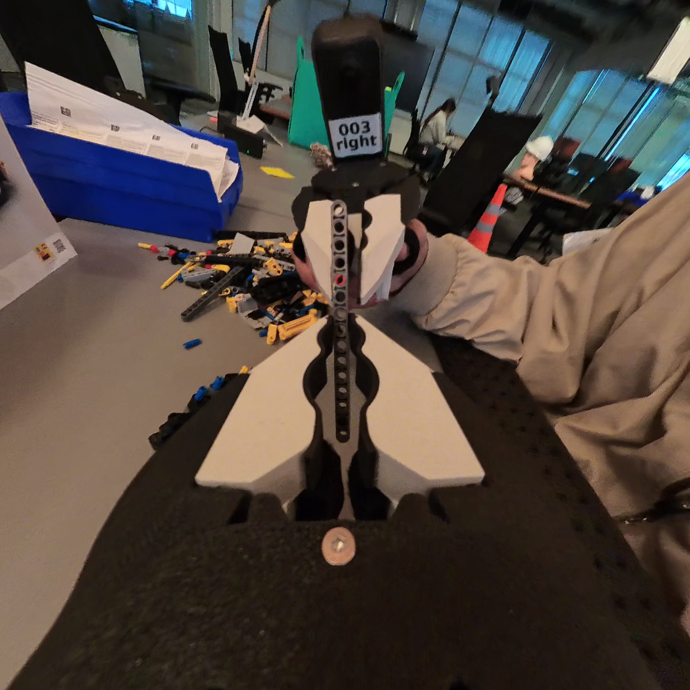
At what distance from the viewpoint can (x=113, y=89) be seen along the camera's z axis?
1.848 feet

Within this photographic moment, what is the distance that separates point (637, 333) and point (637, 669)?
0.365 metres

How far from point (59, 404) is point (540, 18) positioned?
7264 mm

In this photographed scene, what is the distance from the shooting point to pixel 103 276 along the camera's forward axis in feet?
1.058

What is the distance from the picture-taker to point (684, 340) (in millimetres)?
271

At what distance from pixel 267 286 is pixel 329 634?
333mm

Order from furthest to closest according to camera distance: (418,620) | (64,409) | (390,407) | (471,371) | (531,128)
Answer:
(531,128) > (471,371) > (64,409) > (390,407) > (418,620)

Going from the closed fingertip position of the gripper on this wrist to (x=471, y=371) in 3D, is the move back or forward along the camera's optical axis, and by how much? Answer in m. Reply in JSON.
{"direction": "forward", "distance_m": 0.178}

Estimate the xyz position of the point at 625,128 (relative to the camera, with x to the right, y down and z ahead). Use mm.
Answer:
(3642, -2803, 3754)

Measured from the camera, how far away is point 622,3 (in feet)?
12.236

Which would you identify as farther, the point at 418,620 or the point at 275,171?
the point at 275,171

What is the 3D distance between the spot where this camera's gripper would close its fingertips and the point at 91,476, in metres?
0.192

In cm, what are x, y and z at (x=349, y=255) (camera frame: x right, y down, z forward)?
(0.3, -5.3, 17.2)

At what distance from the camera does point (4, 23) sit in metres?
0.745

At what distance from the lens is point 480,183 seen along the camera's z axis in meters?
1.076

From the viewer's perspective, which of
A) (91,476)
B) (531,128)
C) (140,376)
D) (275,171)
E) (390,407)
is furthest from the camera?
(531,128)

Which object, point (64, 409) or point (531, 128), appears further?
point (531, 128)

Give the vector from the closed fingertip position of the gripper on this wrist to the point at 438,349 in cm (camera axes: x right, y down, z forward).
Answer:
(12.1, 2.0, 22.1)

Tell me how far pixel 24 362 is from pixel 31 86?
0.444 m

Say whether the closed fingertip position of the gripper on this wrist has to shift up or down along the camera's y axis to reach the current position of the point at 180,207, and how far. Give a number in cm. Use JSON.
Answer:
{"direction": "up", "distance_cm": 17.1}

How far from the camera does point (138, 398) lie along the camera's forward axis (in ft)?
0.755

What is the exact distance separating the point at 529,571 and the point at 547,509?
1.7 centimetres

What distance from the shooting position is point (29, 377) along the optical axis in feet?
0.722

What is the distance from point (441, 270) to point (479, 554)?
0.329 metres

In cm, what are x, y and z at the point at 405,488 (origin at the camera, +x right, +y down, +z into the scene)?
(1.4, 3.3, 6.7)

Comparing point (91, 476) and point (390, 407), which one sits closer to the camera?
point (390, 407)

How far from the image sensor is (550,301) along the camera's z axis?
1.191ft
